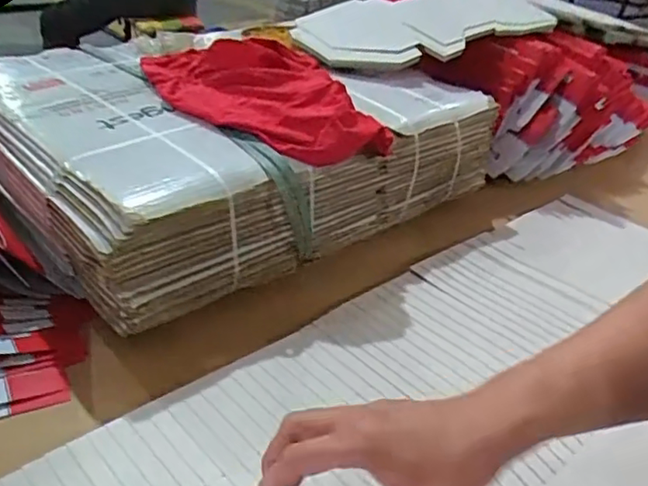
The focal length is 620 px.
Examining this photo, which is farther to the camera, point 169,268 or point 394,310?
point 394,310

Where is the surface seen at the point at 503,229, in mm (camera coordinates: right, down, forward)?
(227, -17, 800)

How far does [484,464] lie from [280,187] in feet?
1.029

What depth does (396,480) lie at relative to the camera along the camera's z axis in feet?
1.099

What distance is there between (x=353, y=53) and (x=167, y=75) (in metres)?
0.246

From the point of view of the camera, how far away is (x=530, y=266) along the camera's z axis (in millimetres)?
726

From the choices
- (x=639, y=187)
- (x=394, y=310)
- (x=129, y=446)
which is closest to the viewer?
(x=129, y=446)

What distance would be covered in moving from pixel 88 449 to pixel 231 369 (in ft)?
0.429

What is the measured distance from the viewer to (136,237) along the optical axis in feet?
1.590

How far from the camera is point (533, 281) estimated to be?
0.698m

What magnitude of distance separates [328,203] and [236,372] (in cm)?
20.5

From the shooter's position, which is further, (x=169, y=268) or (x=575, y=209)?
(x=575, y=209)

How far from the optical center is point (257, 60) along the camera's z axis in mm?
669

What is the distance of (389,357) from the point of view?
55.7 centimetres

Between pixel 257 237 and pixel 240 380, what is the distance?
0.451 ft

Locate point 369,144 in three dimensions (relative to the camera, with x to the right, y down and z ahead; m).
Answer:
(0.044, -0.098, 0.617)

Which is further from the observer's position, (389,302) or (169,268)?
(389,302)

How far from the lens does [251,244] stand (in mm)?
578

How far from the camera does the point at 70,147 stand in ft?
1.893

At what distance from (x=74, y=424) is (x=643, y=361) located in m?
0.393

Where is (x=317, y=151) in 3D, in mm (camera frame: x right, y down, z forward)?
(-6, -86, 585)

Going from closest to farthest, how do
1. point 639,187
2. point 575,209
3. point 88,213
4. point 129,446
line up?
point 129,446 < point 88,213 < point 575,209 < point 639,187

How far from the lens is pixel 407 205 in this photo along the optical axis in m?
0.731
